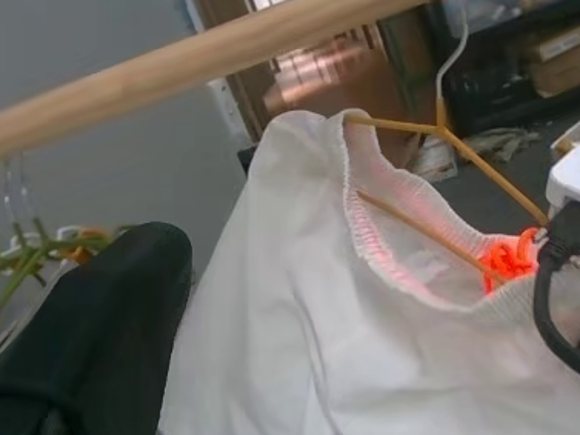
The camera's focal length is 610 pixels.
From where the picture was taken, the spot at <474, 406> is about three hundred five millimetres away.
From where the picture was taken, the white fabric shorts seen at <360, 368> is about three hundred thirty-one millimetres away.
From where the picture was taken, the spot at <474, 312> is about two hundred eighty-four millimetres away.
